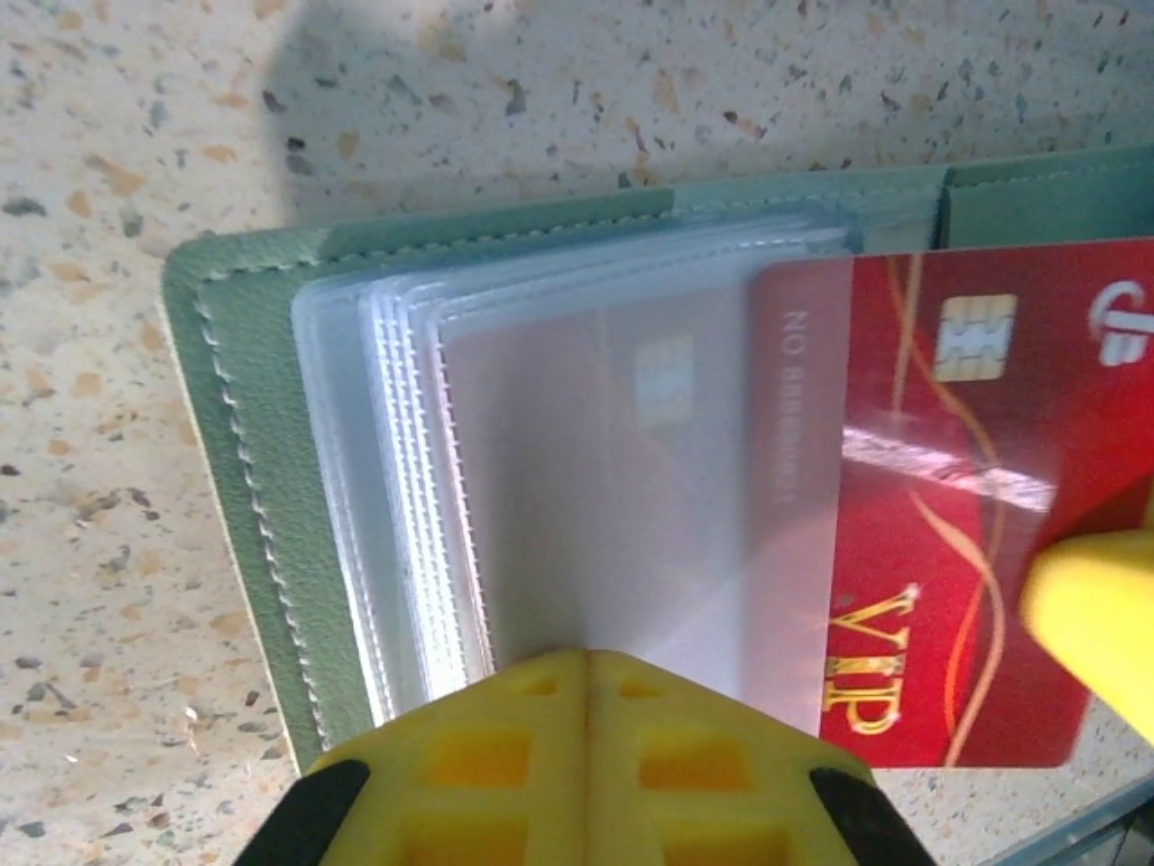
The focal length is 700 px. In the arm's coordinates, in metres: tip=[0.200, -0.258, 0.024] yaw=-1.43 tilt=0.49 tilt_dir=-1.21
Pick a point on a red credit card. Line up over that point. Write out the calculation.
Red credit card: at (938, 543)
Spot straight below the gripper: (542, 629)
Gap right in the picture ≈ 0.051 m
Gap up in the picture ≈ 0.015 m
Picture right, in the arm's axes = (cos(yaw), sin(yaw)) = (cos(-1.43), sin(-1.43)) = (0.140, -0.990)
Picture up, in the arm's axes = (-sin(yaw), cos(yaw)) = (0.990, 0.140)
Move = gap right × picture right + gap up × picture up = 0.051 × (0.140, -0.990) + 0.015 × (0.990, 0.140) = (0.022, -0.048) m
New position = tip + move = (0.200, -0.258) + (0.022, -0.048) = (0.222, -0.306) m
Distance to move = √(0.022² + (-0.048)²) = 0.053 m
Lined up before moving (within 0.02 m)? 0.053 ≥ 0.02, so no
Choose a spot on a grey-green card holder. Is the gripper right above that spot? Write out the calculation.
Grey-green card holder: at (231, 453)
Spot straight below the gripper: (542, 629)
Gap right in the picture ≈ -0.036 m
Gap up in the picture ≈ 0.039 m
Picture right, in the arm's axes = (cos(yaw), sin(yaw)) = (cos(-1.43), sin(-1.43)) = (0.140, -0.990)
Picture up, in the arm's axes = (-sin(yaw), cos(yaw)) = (0.990, 0.140)
Move = gap right × picture right + gap up × picture up = -0.036 × (0.140, -0.990) + 0.039 × (0.990, 0.140) = (0.034, 0.041) m
New position = tip + move = (0.200, -0.258) + (0.034, 0.041) = (0.234, -0.217) m
Distance to move = √(0.034² + 0.041²) = 0.053 m
Lined up (within 0.02 m)? 0.053 ≥ 0.02, so no
